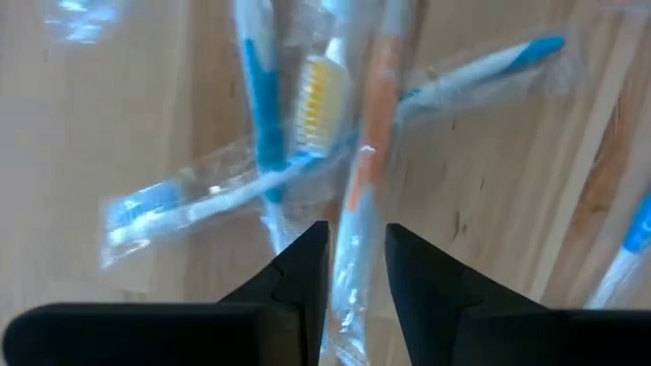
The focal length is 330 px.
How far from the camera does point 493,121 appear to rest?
0.433 ft

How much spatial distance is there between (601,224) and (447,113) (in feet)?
0.287

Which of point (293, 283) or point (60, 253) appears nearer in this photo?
point (293, 283)

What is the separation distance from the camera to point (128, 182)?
0.129m

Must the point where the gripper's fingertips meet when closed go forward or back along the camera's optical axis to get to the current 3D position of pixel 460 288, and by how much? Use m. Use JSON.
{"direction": "back", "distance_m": 0.046}

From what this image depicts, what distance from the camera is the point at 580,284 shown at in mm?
149

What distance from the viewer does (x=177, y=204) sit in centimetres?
13.0

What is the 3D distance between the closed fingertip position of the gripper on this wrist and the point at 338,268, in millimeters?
32

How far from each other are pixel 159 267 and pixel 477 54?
15.4 centimetres

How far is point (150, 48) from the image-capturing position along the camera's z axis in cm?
12.0

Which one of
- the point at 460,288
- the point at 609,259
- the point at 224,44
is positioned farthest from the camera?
the point at 609,259

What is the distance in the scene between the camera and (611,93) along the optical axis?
13.2cm

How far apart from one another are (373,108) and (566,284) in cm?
12.0

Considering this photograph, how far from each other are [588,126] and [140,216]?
18.6 centimetres

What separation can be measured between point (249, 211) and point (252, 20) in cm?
7.2

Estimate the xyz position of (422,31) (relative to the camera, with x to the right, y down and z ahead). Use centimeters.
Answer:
(3.6, -5.8, 12.4)

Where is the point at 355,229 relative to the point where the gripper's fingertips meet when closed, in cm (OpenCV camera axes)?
(0.1, -0.1, 2.4)

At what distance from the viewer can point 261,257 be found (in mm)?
138

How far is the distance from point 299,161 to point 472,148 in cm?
7.0

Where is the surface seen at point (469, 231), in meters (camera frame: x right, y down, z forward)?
(0.061, 0.020, 0.141)

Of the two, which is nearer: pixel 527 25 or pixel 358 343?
pixel 527 25

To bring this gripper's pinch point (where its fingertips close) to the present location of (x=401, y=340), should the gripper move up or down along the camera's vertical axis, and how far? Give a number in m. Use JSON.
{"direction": "down", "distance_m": 0.052}

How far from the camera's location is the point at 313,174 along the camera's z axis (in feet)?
0.427

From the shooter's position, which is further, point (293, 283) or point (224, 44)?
point (224, 44)

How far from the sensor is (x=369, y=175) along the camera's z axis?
0.130 m

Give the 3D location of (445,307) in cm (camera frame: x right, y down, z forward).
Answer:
(2.3, 2.4, 6.3)

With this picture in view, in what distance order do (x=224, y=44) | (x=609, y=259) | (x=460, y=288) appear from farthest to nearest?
(x=609, y=259) → (x=224, y=44) → (x=460, y=288)
